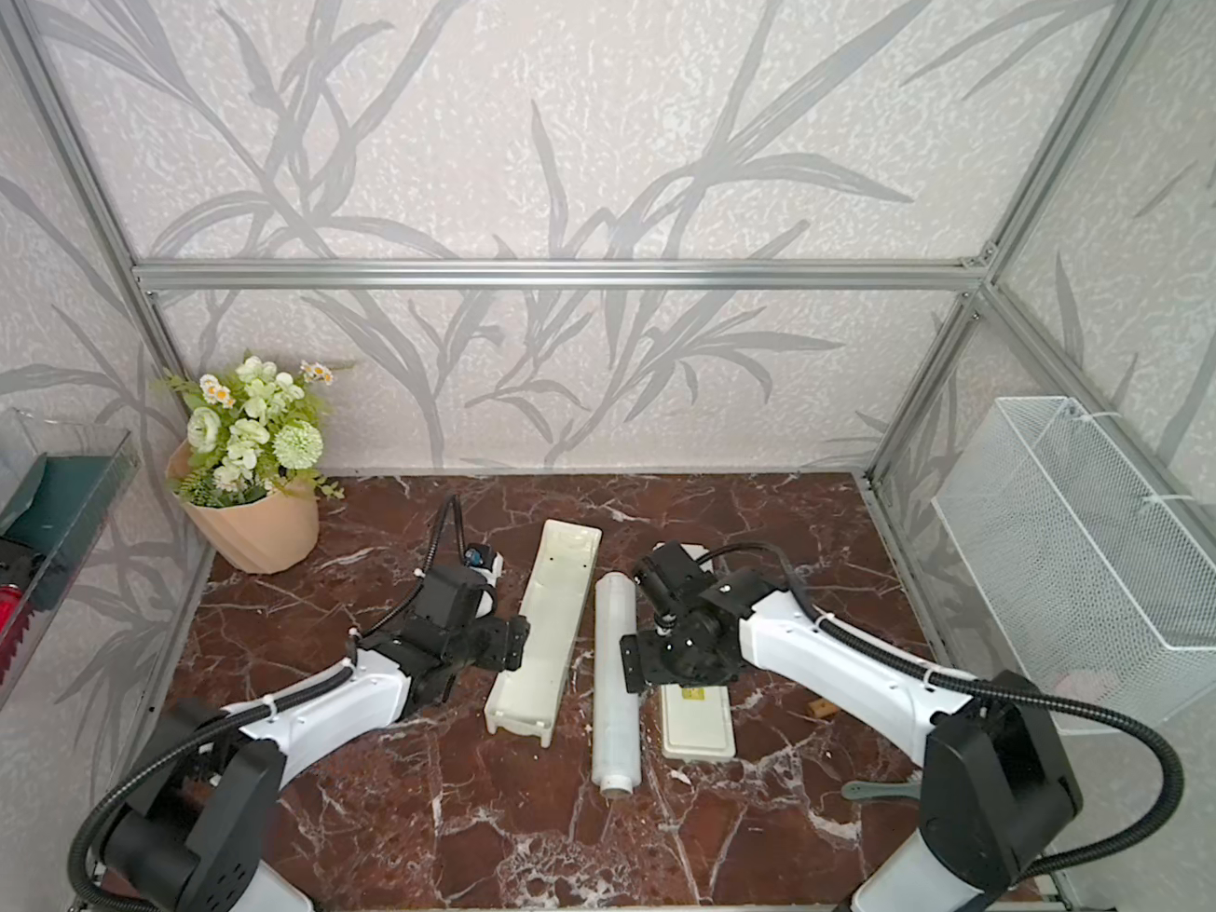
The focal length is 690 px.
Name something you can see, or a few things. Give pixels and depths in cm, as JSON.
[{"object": "green cloth in tray", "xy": [52, 518], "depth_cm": 74.0}, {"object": "potted white flower plant", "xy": [245, 465], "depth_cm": 88.5}]
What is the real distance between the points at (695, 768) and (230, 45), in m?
1.024
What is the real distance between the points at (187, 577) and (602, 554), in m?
0.691
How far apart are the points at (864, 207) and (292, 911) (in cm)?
106.8
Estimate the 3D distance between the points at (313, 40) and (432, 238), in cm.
25.3
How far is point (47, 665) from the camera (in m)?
0.828
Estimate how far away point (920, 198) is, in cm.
90.6
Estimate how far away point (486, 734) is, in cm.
92.1
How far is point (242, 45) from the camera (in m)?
0.768
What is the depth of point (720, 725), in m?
0.900
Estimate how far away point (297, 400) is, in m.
0.882
